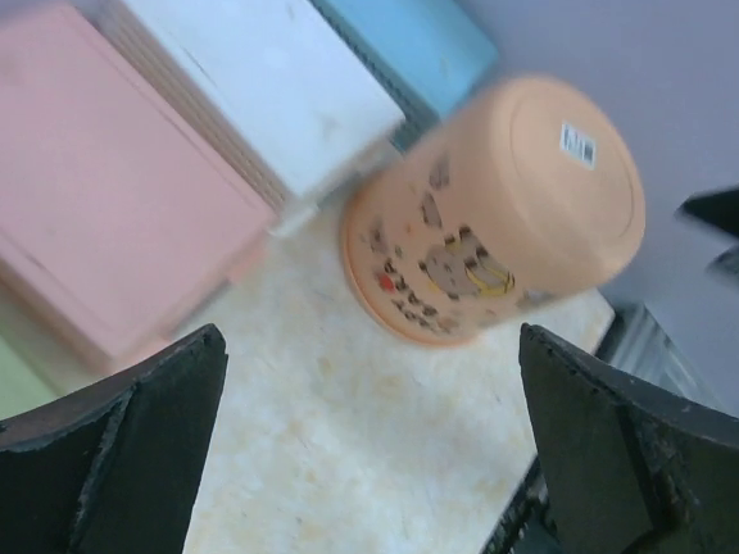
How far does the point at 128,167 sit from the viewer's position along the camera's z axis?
1.380 feet

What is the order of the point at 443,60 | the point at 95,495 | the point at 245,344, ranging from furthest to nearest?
the point at 443,60, the point at 245,344, the point at 95,495

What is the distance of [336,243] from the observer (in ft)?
1.940

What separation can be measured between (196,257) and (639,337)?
27.60 inches

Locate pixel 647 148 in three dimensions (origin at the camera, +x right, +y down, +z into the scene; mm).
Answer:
(378, -175, 673)

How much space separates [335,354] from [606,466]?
465mm

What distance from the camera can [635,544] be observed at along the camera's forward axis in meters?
0.083

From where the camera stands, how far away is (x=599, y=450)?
9.6 centimetres

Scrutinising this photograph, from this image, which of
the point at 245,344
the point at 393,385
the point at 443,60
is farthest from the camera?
the point at 443,60

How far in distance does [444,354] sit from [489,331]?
0.082 meters

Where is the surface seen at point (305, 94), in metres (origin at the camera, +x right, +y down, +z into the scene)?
(-0.067, -0.193, 0.528)

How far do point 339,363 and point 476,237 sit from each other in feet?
0.700

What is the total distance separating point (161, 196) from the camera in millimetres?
426

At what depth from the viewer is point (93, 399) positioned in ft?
0.298

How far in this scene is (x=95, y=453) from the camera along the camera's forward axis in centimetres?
8.0

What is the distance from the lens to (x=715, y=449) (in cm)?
6.3

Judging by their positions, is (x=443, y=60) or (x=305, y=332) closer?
(x=305, y=332)

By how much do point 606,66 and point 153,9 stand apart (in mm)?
546

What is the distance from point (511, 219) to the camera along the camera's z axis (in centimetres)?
40.3

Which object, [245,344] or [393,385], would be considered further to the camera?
[393,385]

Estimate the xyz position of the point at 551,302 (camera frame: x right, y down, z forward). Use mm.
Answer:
(168, 23, 462)

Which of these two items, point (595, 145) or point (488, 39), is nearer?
point (595, 145)

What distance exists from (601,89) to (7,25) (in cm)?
66.5
